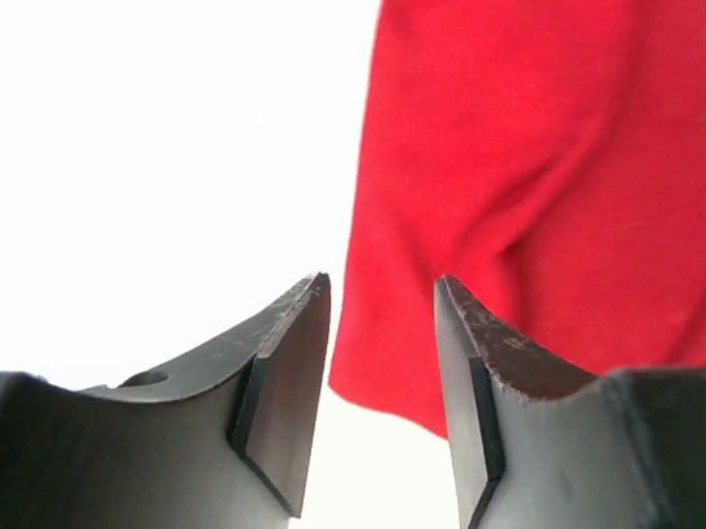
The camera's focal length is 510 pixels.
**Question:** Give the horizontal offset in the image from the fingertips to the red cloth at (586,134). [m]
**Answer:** Just about 0.087 m to the right.

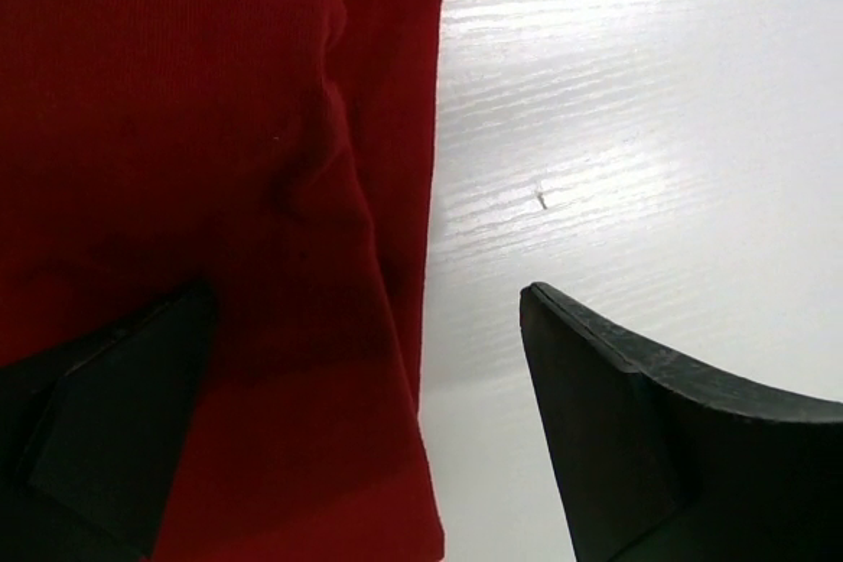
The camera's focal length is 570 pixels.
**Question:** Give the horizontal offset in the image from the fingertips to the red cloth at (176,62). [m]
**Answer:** Just about 0.039 m to the left.

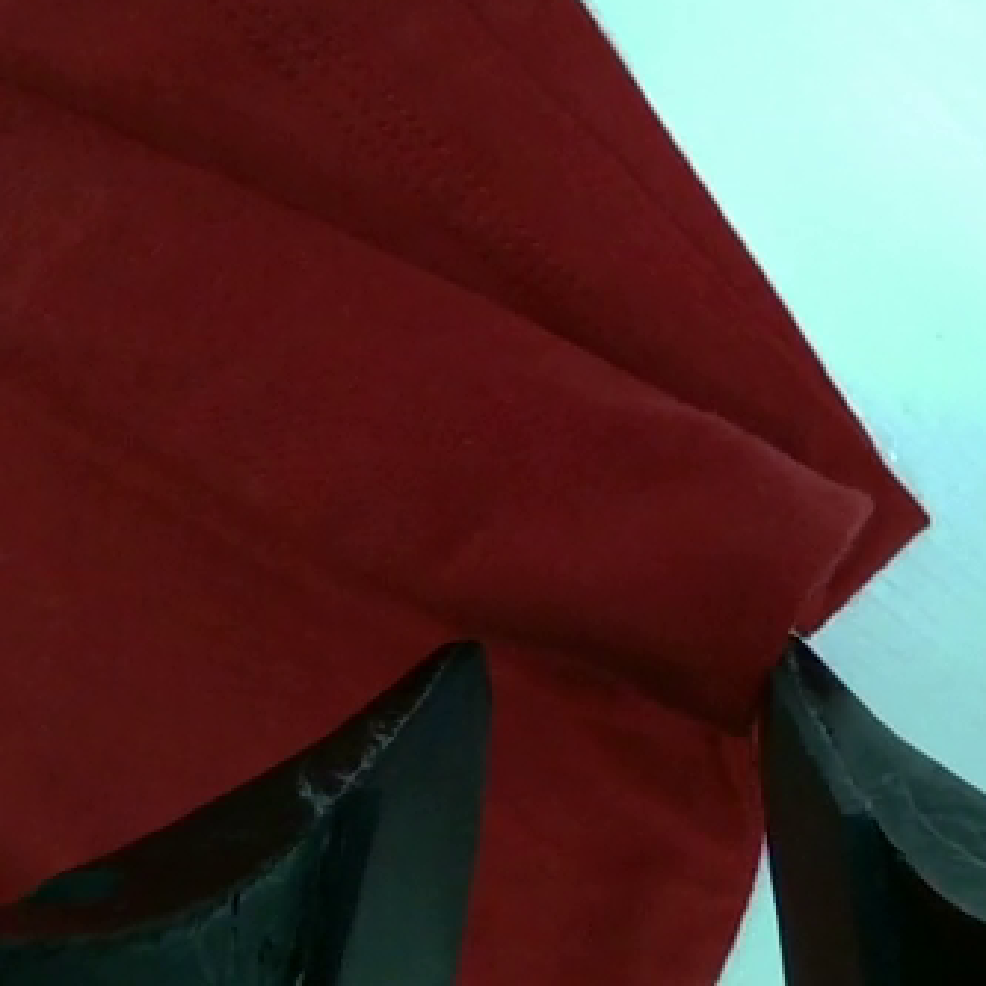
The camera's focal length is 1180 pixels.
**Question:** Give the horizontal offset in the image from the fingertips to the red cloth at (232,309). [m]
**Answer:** Just about 0.059 m to the left.

